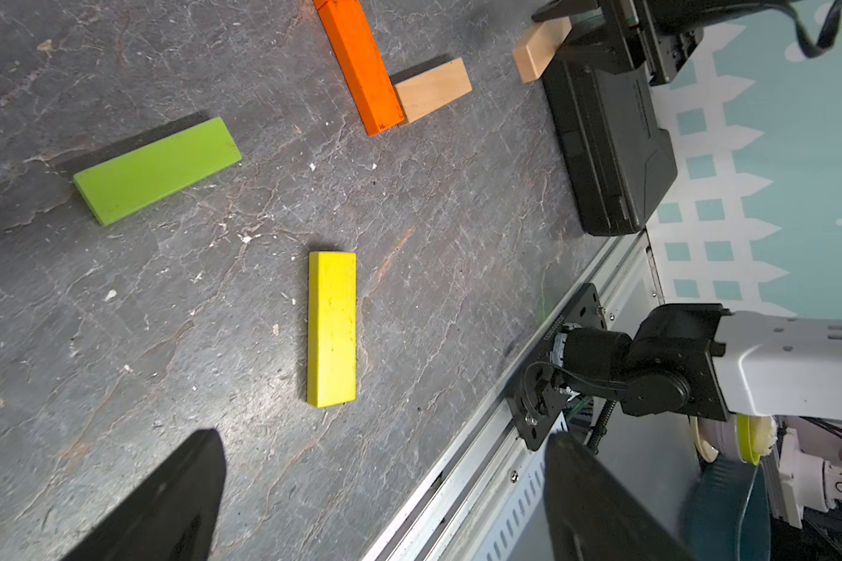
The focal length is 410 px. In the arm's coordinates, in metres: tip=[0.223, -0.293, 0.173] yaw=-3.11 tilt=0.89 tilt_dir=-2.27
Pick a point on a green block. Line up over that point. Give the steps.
Green block: pixel (156, 170)
Where the gripper would land: (191, 362)
Offset right in the picture ≈ -0.025 m
Offset up in the picture ≈ 0.091 m
Picture right, in the arm's axes = (cos(yaw), sin(yaw)) = (cos(-3.11), sin(-3.11)) = (-1.000, -0.032)
Picture up, in the arm's axes = (-sin(yaw), cos(yaw)) = (0.032, -1.000)
Move = offset right · picture right + offset up · picture up = -0.025 · (-1.000, -0.032) + 0.091 · (0.032, -1.000) = (0.028, -0.090) m
Target = tip + move = (0.223, -0.293) + (0.028, -0.090) = (0.251, -0.383) m
Length of the move = √(0.028² + (-0.090)²) = 0.094 m
Lined up to begin with (within 0.02 m)? 0.094 ≥ 0.02, so no
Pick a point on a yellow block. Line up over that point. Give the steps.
Yellow block: pixel (332, 329)
Where the gripper would land: (191, 362)
Offset right in the picture ≈ 0.079 m
Offset up in the picture ≈ 0.013 m
Picture right, in the arm's axes = (cos(yaw), sin(yaw)) = (cos(-3.11), sin(-3.11)) = (-1.000, -0.032)
Picture up, in the arm's axes = (-sin(yaw), cos(yaw)) = (0.032, -1.000)
Move = offset right · picture right + offset up · picture up = 0.079 · (-1.000, -0.032) + 0.013 · (0.032, -1.000) = (-0.079, -0.016) m
Target = tip + move = (0.223, -0.293) + (-0.079, -0.016) = (0.144, -0.309) m
Length of the move = √((-0.079)² + (-0.016)²) = 0.081 m
Lined up to begin with (within 0.02 m)? 0.081 ≥ 0.02, so no
